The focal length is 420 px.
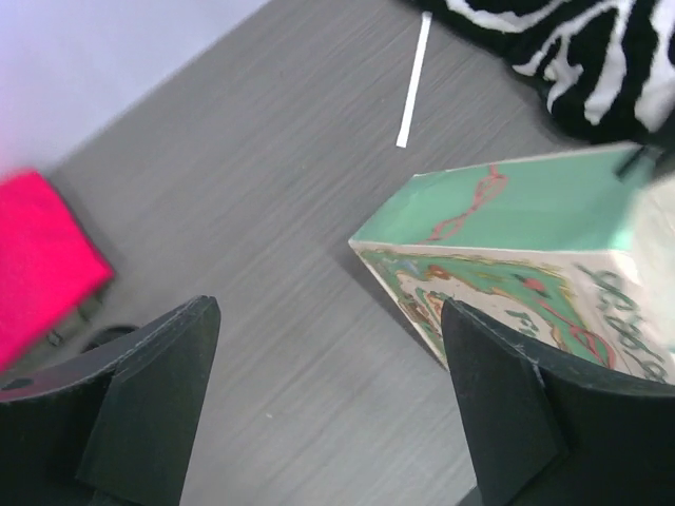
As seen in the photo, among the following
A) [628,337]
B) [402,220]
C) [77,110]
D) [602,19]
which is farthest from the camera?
[77,110]

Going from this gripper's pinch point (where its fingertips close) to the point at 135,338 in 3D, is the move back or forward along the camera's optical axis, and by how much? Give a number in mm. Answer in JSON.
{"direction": "back", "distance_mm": 49}

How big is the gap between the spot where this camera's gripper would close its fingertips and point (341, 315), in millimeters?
379

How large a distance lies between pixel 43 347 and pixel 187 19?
0.486 m

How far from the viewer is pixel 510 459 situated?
0.092 metres

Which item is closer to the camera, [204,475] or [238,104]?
[204,475]

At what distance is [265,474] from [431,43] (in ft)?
2.095

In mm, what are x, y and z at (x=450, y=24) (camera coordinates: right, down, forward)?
(171, -351, 624)

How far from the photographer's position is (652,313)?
0.203 metres

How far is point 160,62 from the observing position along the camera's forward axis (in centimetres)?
61.1

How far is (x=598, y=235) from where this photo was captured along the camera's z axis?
20.5 centimetres

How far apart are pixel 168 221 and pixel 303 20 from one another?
0.377m

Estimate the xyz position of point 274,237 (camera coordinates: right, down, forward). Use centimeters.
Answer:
(-8.5, -2.3, 55.2)

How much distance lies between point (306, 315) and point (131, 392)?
0.442 metres

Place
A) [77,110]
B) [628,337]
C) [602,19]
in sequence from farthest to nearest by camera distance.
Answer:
[77,110], [602,19], [628,337]

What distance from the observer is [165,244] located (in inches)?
21.80

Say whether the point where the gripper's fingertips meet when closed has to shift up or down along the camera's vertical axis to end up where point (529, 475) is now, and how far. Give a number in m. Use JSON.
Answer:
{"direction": "down", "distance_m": 0.027}

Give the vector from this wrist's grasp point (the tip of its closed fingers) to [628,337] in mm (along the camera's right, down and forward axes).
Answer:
(160, 26, 72)

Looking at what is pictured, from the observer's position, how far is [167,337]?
104mm

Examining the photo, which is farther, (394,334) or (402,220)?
(394,334)

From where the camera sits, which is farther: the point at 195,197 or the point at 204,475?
the point at 195,197

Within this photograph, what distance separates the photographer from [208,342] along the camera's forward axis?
137 mm

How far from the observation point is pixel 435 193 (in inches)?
15.02

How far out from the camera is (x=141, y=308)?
532mm

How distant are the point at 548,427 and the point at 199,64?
68.7cm

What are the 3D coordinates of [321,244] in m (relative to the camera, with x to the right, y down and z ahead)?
(-0.023, -0.015, 0.549)

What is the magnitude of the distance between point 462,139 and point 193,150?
15.05 inches
